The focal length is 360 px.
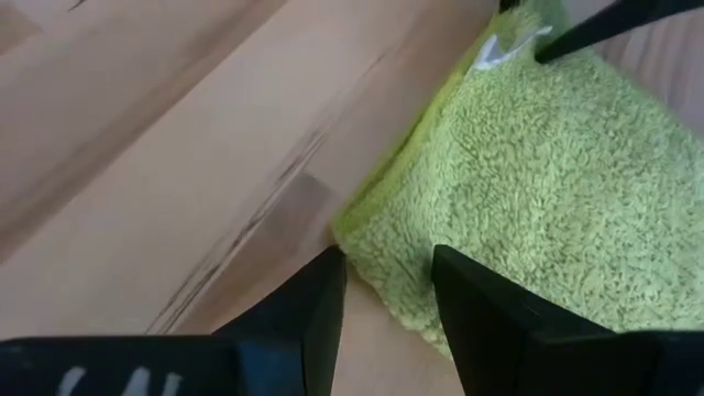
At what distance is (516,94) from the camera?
134 millimetres

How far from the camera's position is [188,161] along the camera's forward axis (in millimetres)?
97

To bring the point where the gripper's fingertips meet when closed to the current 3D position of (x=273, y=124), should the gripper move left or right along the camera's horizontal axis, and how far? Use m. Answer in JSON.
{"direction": "left", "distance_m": 0.035}

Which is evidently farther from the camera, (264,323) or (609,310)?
(609,310)

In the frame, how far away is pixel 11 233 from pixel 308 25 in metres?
0.101

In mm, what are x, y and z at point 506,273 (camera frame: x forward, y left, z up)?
(117, -50, -24)

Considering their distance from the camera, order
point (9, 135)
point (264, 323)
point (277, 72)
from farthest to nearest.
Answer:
1. point (277, 72)
2. point (9, 135)
3. point (264, 323)

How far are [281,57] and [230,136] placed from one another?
0.106ft

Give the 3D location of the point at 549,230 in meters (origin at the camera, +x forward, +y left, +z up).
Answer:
(0.123, -0.068, -0.011)

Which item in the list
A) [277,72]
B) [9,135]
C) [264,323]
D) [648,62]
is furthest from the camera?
[648,62]

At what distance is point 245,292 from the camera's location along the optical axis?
0.094 m

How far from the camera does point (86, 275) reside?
0.086m

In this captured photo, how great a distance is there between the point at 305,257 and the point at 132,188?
0.048 m

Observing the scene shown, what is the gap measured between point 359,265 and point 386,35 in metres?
0.083

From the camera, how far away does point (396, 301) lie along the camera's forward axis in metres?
0.107

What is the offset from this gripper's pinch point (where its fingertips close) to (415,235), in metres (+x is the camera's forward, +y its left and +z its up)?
(0.000, -0.008, 0.007)

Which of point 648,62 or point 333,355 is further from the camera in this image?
point 648,62

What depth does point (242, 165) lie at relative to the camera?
101 mm

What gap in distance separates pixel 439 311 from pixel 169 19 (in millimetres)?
117

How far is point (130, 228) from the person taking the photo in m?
0.089

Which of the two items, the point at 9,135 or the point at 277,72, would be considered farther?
the point at 277,72

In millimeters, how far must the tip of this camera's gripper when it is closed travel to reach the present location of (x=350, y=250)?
15

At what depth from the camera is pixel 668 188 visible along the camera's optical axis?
0.451 feet

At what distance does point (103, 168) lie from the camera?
0.296 feet

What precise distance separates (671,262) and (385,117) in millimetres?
119

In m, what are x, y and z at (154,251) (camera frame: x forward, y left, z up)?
(0.090, 0.050, -0.013)

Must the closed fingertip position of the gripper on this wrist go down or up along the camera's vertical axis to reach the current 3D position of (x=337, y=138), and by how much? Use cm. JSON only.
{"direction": "up", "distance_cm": 3.8}
